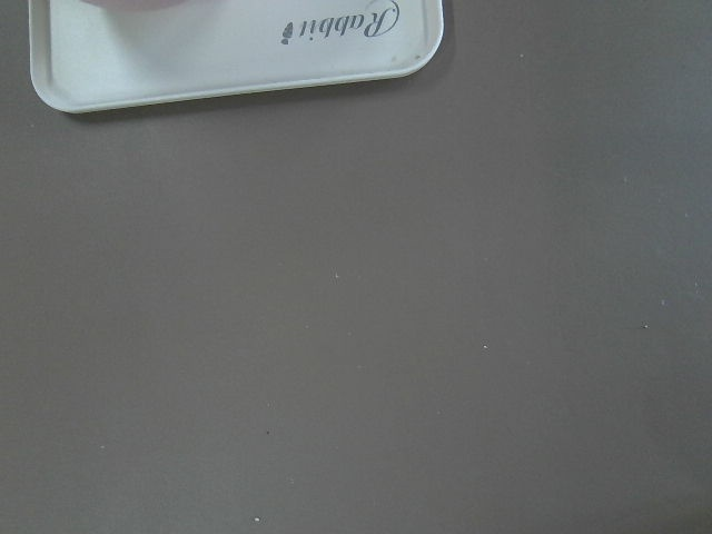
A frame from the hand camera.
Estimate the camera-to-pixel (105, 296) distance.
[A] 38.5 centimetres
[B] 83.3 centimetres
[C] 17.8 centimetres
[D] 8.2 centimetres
[A] 38.5 centimetres
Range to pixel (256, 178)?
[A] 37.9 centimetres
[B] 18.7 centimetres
[A] 37.9 centimetres
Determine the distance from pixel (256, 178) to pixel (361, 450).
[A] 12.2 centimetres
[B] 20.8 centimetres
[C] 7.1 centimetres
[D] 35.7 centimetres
[B] 20.8 centimetres
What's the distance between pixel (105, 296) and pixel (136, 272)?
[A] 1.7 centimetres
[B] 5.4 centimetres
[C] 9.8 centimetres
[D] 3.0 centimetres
[D] 3.0 centimetres
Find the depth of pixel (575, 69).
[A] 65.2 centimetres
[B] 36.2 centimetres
[B] 36.2 centimetres
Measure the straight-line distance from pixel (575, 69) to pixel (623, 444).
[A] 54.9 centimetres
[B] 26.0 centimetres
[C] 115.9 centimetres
[B] 26.0 centimetres
